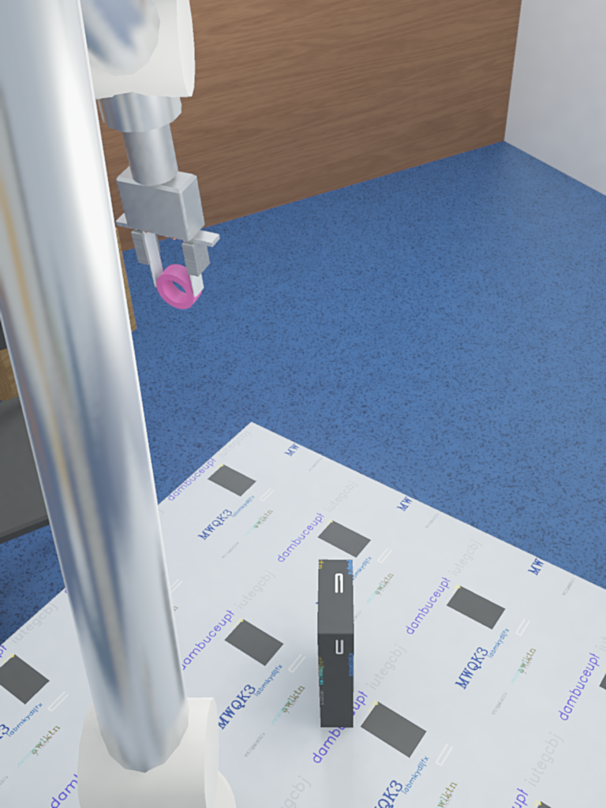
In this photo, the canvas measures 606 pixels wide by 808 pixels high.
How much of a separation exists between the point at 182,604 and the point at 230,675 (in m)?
0.12

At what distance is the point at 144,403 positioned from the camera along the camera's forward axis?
106.64 inches

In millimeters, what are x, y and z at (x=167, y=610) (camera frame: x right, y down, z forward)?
(-105, 160, 663)

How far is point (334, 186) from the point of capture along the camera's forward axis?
12.373 ft

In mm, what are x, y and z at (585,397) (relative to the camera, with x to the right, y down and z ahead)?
(879, -21, 2662)

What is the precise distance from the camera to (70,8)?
43.8cm

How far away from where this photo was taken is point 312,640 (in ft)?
3.41

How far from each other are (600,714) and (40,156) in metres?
0.84

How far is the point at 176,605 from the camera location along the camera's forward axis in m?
1.09

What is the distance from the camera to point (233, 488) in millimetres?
1239

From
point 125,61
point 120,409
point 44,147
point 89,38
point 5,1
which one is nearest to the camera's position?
point 5,1

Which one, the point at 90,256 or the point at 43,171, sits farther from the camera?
the point at 90,256

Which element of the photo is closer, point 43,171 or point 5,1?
point 5,1

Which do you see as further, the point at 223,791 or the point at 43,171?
the point at 223,791

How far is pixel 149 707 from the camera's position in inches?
26.94

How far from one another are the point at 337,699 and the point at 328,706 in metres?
0.02

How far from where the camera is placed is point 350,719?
0.94m

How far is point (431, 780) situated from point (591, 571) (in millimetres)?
1380

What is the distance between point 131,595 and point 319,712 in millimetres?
395

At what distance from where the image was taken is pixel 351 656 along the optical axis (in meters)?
0.86

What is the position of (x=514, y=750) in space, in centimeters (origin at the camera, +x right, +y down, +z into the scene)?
(22.9, 37.6, 92.6)

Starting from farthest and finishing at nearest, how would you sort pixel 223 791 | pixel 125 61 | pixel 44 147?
1. pixel 223 791
2. pixel 125 61
3. pixel 44 147

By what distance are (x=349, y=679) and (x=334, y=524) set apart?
31.6 cm
